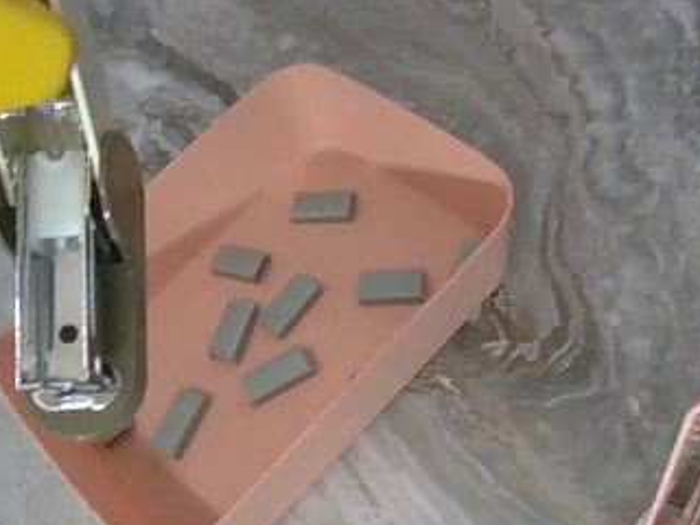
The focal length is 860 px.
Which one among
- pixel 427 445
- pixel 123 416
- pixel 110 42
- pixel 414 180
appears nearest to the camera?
pixel 123 416

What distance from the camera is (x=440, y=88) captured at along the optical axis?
0.39m

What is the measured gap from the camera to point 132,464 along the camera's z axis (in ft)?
1.08

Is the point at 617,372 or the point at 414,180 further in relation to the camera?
the point at 414,180

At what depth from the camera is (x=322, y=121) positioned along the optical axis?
1.237 feet

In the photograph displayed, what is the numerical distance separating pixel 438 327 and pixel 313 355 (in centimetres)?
5.6

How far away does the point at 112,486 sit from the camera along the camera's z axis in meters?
0.31

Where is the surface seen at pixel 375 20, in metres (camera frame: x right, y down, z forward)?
(0.012, -0.119, 0.427)

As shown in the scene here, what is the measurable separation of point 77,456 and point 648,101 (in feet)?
0.87

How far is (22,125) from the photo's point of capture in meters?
0.18

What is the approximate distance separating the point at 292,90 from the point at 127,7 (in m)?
0.18

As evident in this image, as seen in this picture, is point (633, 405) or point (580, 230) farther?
point (580, 230)

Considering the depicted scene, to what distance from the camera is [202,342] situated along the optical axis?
1.149 ft

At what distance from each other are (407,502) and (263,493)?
2.09 inches

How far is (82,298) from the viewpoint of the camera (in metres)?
0.18

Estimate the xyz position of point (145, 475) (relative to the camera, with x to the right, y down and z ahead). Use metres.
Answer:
(-0.079, 0.082, 0.324)

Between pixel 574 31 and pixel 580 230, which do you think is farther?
pixel 574 31

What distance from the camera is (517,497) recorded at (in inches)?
11.14

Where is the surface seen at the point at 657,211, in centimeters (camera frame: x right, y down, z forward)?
(11.7, -1.9, 32.6)

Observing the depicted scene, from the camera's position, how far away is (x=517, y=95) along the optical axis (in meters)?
0.38

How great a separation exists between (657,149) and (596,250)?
0.05 meters

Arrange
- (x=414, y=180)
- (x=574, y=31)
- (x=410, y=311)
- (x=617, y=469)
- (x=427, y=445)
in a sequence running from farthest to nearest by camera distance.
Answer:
1. (x=574, y=31)
2. (x=414, y=180)
3. (x=410, y=311)
4. (x=427, y=445)
5. (x=617, y=469)

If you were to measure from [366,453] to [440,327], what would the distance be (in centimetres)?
5.4
